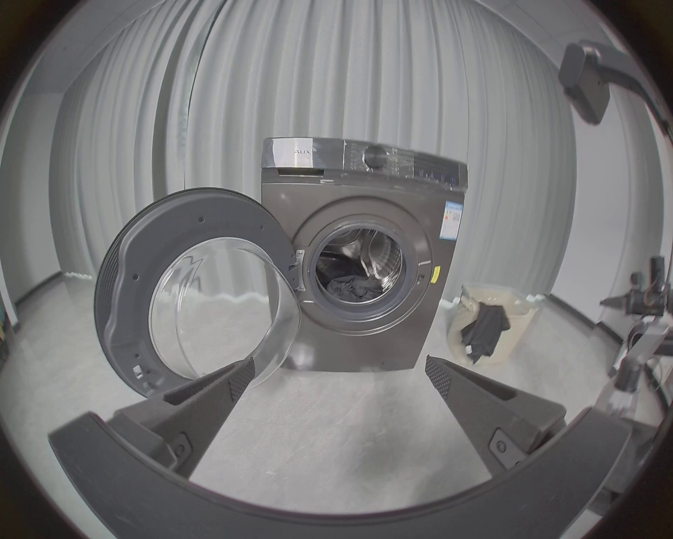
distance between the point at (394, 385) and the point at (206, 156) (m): 1.510
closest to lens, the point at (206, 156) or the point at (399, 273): point at (399, 273)
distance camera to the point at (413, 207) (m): 0.464
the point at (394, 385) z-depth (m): 0.654
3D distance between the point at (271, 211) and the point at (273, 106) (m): 0.803
